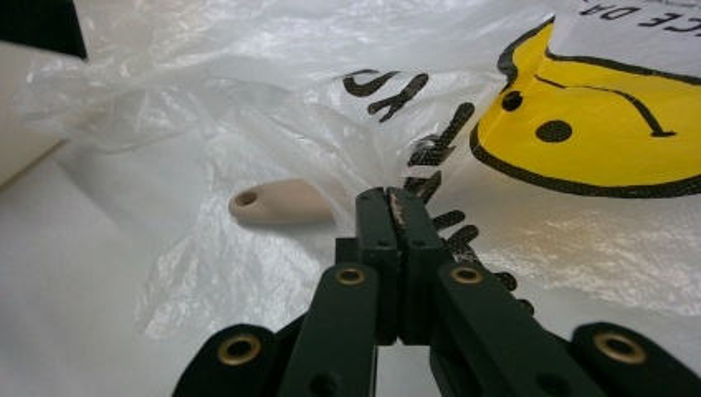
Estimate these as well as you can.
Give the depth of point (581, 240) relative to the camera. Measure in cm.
About 13.8 cm.
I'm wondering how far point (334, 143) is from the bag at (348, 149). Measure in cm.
About 0.7 cm.
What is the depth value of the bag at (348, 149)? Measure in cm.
About 14.7 cm.
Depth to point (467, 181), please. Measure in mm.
About 164 mm.
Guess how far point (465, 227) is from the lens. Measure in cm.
About 15.5 cm.
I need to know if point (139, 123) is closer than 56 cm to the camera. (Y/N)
Y.
